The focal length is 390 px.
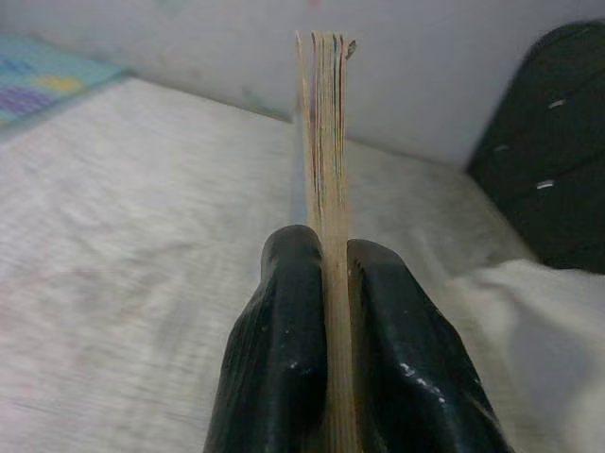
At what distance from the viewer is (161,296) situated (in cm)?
55.0

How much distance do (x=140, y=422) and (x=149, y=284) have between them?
0.682 feet

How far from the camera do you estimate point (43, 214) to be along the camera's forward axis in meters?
0.62

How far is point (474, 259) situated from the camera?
0.89 meters

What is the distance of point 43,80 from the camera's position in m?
1.04

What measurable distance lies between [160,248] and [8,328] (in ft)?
0.75

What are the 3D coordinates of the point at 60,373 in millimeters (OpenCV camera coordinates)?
(-271, 164, 422)

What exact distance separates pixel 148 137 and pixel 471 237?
849 mm

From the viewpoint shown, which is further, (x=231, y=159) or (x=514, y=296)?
(x=231, y=159)

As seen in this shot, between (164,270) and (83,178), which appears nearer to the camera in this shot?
(164,270)

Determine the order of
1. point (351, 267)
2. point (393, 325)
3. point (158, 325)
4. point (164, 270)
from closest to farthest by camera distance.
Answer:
1. point (393, 325)
2. point (351, 267)
3. point (158, 325)
4. point (164, 270)

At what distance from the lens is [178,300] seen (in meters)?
0.55

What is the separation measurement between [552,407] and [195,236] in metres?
0.58

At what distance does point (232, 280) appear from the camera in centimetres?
61.7

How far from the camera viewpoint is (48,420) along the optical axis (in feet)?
1.25

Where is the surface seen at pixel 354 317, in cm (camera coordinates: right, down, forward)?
(1.0, 2.0, 8.1)

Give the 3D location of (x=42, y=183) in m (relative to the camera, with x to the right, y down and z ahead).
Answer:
(-0.476, -0.075, 0.691)

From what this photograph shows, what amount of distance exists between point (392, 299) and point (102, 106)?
1.16m

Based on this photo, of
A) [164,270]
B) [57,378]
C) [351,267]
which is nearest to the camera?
[351,267]

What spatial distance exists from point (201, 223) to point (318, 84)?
0.62 metres

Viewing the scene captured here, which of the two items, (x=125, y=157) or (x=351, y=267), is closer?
(x=351, y=267)

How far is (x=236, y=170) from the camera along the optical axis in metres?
0.93

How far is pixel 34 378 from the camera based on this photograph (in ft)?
1.35
